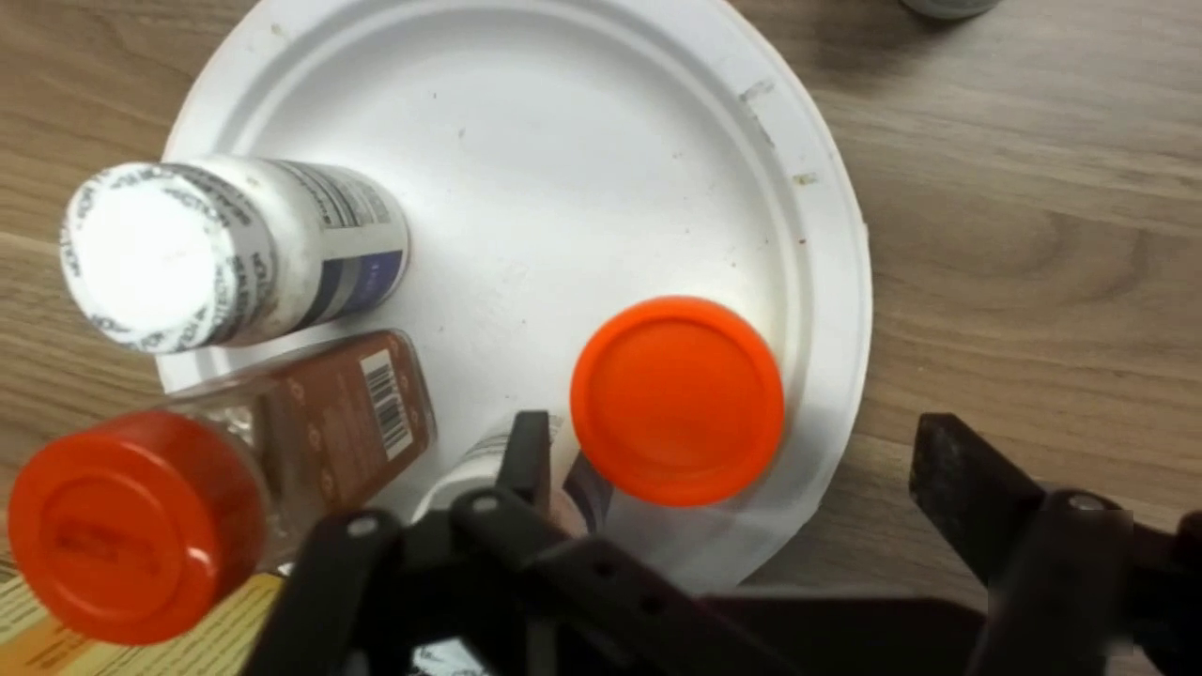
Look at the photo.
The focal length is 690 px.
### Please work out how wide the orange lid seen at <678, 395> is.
Approx. 2.0 inches.

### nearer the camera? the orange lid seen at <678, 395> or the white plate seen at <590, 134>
The orange lid.

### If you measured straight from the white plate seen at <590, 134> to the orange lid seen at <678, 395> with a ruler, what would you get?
Approx. 3.5 inches.

